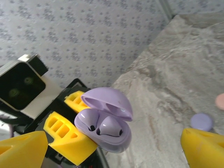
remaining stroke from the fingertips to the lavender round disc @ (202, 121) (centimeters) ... 19.8
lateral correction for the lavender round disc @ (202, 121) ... right
